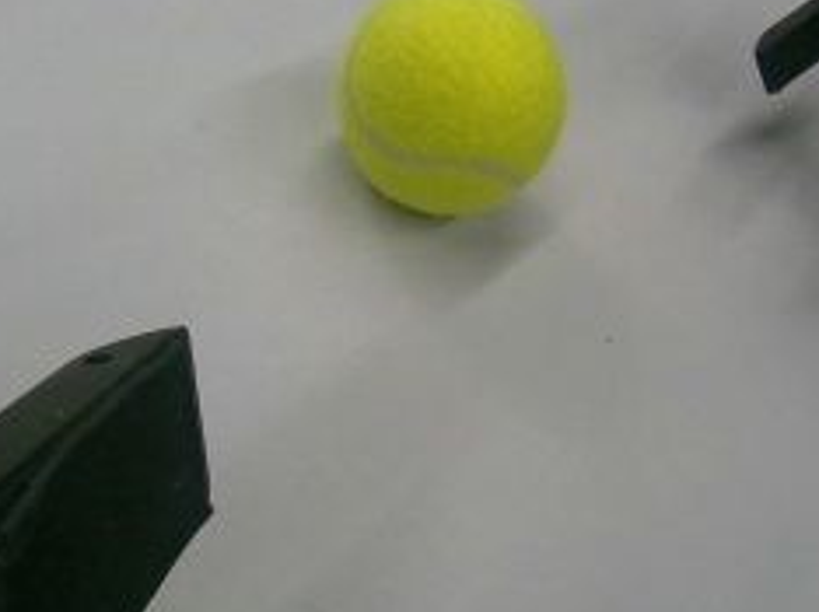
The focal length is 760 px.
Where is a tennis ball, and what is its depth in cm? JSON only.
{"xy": [453, 68], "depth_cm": 19.2}
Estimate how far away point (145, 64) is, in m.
0.23
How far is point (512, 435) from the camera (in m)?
0.21
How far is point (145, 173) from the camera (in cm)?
21.2
